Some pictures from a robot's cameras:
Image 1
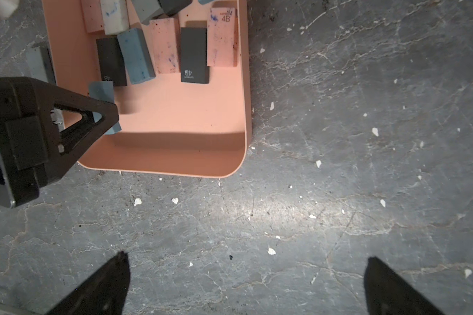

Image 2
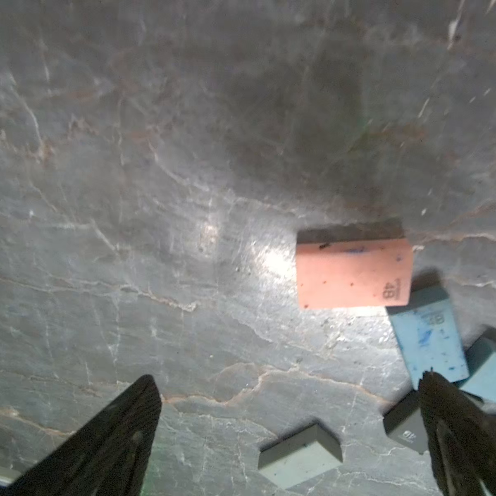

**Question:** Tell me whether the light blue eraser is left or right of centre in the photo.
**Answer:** right

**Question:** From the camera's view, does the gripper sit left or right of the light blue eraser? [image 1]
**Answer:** right

